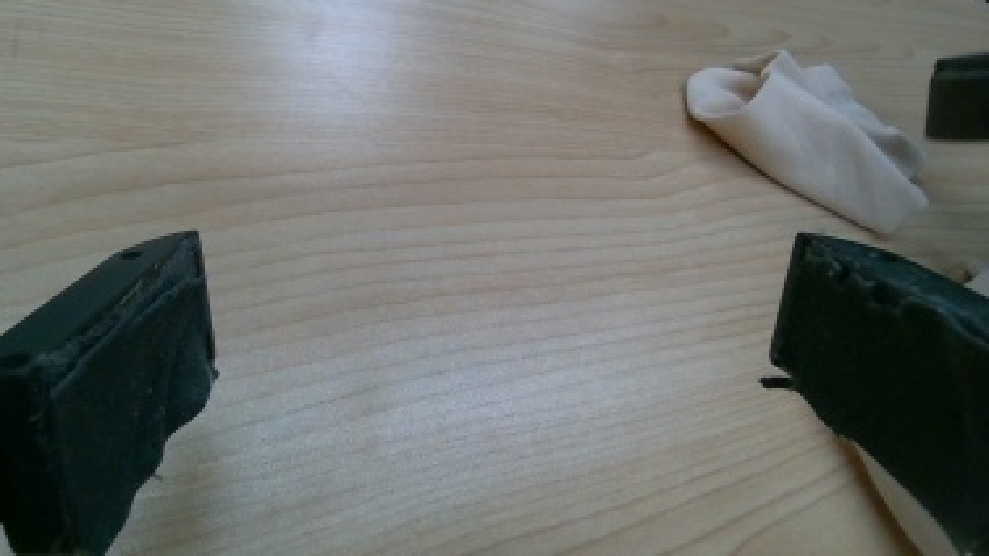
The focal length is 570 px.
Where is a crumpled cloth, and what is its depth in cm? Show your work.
Pixel: (814, 145)
Edges: (729, 66), (915, 212)
Apparent size = √((915 − 729)² + (212 − 66)²) = 236 px
True size ≈ 9.8 cm
Depth = focal length × true size ÷ apparent size = 570 × 9.8 ÷ 236 = 23.7 cm
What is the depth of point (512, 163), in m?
0.190
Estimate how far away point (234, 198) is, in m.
0.150
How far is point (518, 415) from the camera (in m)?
0.138
